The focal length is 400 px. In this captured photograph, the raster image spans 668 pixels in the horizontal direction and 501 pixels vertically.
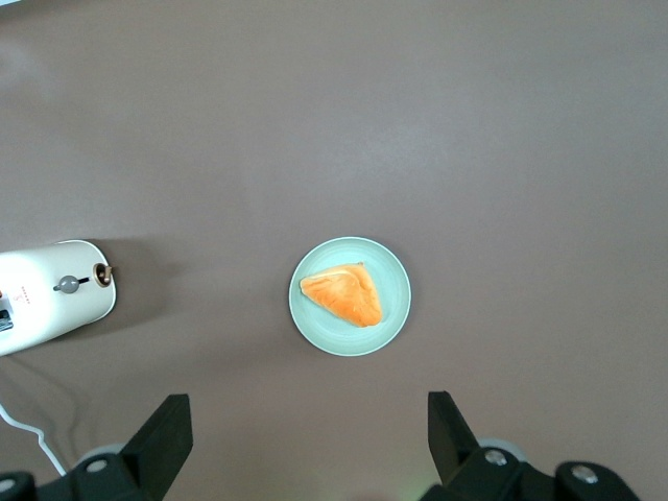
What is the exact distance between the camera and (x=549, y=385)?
27.91 inches

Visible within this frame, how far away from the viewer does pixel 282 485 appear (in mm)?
717

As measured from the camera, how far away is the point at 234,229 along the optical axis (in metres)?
0.67

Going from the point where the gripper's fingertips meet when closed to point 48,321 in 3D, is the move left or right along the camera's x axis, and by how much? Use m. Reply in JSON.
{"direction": "left", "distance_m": 0.367}

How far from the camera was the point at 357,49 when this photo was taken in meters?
0.64

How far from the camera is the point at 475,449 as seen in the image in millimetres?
103

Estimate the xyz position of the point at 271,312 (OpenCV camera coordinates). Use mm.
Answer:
(-113, 104, 683)

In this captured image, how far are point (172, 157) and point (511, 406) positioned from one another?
724 millimetres

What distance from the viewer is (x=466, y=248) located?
0.68m

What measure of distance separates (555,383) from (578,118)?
45.9cm

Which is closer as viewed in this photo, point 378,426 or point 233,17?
point 233,17

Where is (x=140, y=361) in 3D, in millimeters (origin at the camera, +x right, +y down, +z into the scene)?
(-341, 190, 687)

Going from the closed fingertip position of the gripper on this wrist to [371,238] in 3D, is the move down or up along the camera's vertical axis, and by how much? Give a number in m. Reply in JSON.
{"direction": "up", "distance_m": 0.075}

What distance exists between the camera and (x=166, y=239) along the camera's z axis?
66.6 centimetres

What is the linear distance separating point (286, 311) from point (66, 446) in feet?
1.51

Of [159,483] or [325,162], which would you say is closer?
[159,483]

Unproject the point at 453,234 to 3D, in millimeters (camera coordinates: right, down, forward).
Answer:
(193, -29, 676)

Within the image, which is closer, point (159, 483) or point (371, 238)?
point (159, 483)

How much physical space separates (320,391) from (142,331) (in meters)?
0.32

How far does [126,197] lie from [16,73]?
0.26 meters

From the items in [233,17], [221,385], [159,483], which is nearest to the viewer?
[159,483]

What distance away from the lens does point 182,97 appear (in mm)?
643

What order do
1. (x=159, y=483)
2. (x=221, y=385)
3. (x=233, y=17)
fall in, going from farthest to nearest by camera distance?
(x=221, y=385) > (x=233, y=17) > (x=159, y=483)

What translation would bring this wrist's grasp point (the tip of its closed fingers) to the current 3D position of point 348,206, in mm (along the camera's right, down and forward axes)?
(25, -128, 512)

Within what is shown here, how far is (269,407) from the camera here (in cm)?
70.1

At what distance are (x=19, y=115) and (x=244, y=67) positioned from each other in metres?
0.37

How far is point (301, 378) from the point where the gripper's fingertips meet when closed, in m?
0.57
